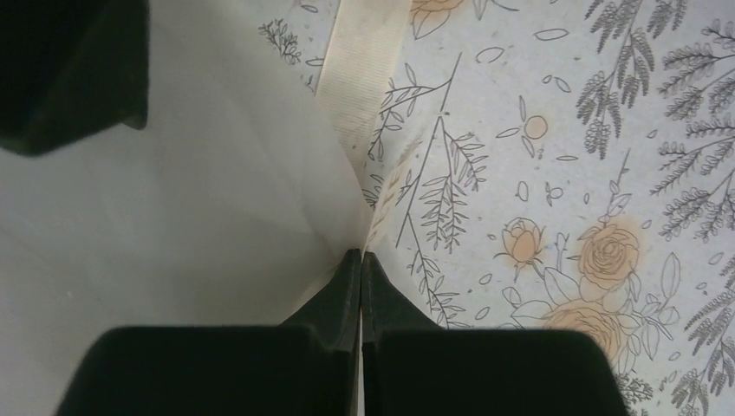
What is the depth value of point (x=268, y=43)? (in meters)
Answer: Point (x=268, y=43) lies at roughly 0.136 meters from the camera.
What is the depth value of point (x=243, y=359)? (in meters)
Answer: Point (x=243, y=359) lies at roughly 0.031 meters from the camera.
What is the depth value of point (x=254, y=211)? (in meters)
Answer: Point (x=254, y=211) lies at roughly 0.146 meters from the camera.
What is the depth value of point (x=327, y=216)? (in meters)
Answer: Point (x=327, y=216) lies at roughly 0.148 meters from the camera.
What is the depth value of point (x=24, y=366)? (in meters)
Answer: Point (x=24, y=366) lies at roughly 0.145 meters from the camera.
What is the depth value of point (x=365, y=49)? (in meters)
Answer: Point (x=365, y=49) lies at roughly 0.139 meters from the camera.
